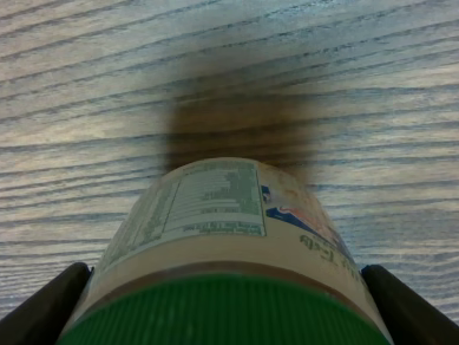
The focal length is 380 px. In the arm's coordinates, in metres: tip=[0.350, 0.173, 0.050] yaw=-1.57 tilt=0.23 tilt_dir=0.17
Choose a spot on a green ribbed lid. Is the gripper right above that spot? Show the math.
Green ribbed lid: pixel (217, 324)
Spot straight below the gripper: (244, 204)
Gap right in the picture ≈ -0.001 m
Gap up in the picture ≈ 0.016 m, after correcting for the viewing angle (in raw pixels, the point is below the landing spot)
Picture right, in the arm's axes = (cos(yaw), sin(yaw)) = (cos(-1.57), sin(-1.57)) = (0.001, -1.000)
Picture up, in the arm's axes = (-sin(yaw), cos(yaw)) = (1.000, 0.001)
Move = gap right × picture right + gap up × picture up = -0.001 × (0.001, -1.000) + 0.016 × (1.000, 0.001) = (0.016, 0.001) m
Goal = tip + move = (0.350, 0.173) + (0.016, 0.001) = (0.366, 0.174) m
Length of the move = √(0.016² + 0.001²) = 0.016 m
Lined up (within 0.02 m)? 0.016 < 0.02, so yes
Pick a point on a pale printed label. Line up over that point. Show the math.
Pale printed label: pixel (212, 212)
Spot straight below the gripper: (244, 204)
Gap right in the picture ≈ -0.005 m
Gap up in the picture ≈ 0.023 m, after correcting for the viewing angle (in raw pixels, the point is below the landing spot)
Picture right, in the arm's axes = (cos(yaw), sin(yaw)) = (cos(-1.57), sin(-1.57)) = (0.001, -1.000)
Picture up, in the arm's axes = (-sin(yaw), cos(yaw)) = (1.000, 0.001)
Move = gap right × picture right + gap up × picture up = -0.005 × (0.001, -1.000) + 0.023 × (1.000, 0.001) = (0.023, 0.005) m
Goal = tip + move = (0.350, 0.173) + (0.023, 0.005) = (0.373, 0.178) m
Length of the move = √(0.023² + 0.005²) = 0.024 m
Lined up before moving (within 0.02 m)? 0.024 ≥ 0.02, so no
